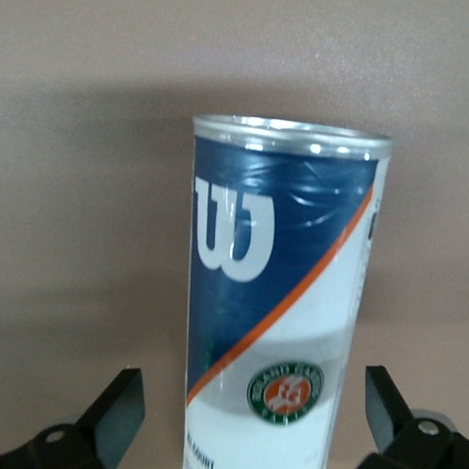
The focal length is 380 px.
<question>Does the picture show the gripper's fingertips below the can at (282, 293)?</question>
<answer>Yes.</answer>
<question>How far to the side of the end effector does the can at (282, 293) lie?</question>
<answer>1.2cm right.</answer>
